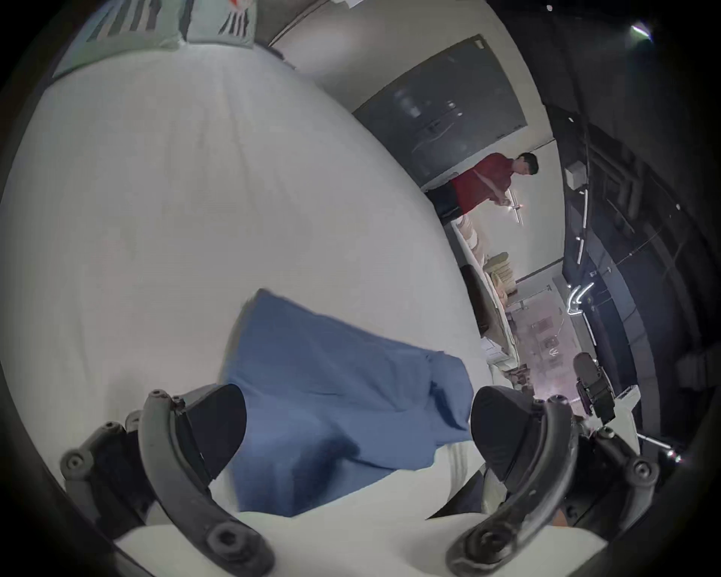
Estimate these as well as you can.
Input: Pixel (421, 182) is how far from the camera?
Output: 280.0 cm
Input: How far are pixel (180, 280) and pixel (331, 251) from each other?
Output: 17.5 cm
Input: What distance separates pixel (421, 182) from pixel (279, 265)?
Output: 318.7 cm
Input: How far away from the viewer does pixel (229, 128) sit?
Output: 19.3 cm
Input: How far from the camera would you say pixel (180, 280) is?
Output: 11.0 cm
Input: So how far away from us is pixel (279, 265) in this picture?
Output: 18.7 cm
Input: Say the depth of pixel (431, 128).
Output: 211.3 cm
